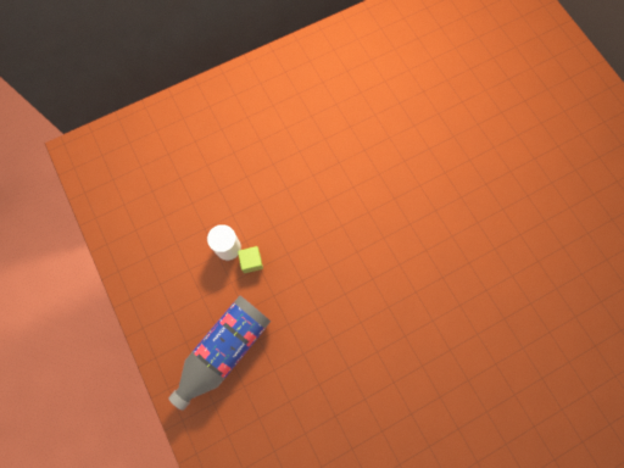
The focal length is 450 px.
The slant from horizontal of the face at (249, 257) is 0 degrees.
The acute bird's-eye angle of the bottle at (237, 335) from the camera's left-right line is 51 degrees.
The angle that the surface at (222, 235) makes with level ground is 0 degrees.
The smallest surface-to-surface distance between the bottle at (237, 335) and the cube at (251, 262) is 4.2 centimeters.
